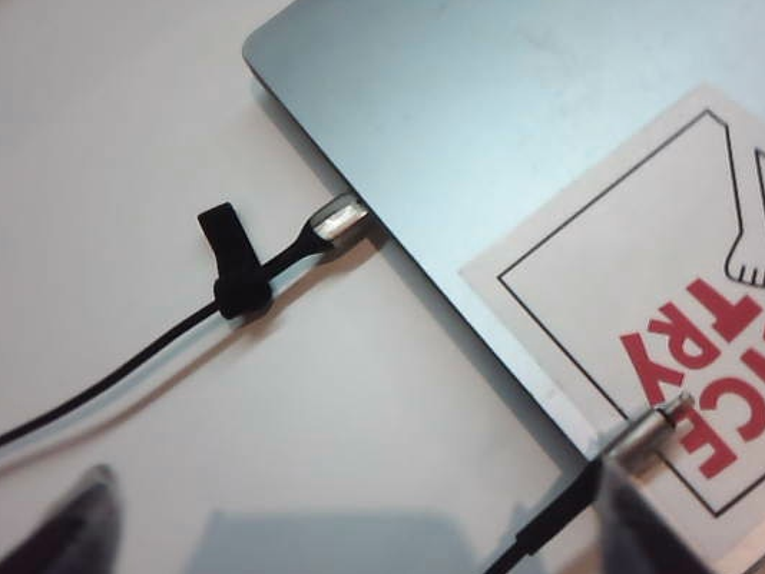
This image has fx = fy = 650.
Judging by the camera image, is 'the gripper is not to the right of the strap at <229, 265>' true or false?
false
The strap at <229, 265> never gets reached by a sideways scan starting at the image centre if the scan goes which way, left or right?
right
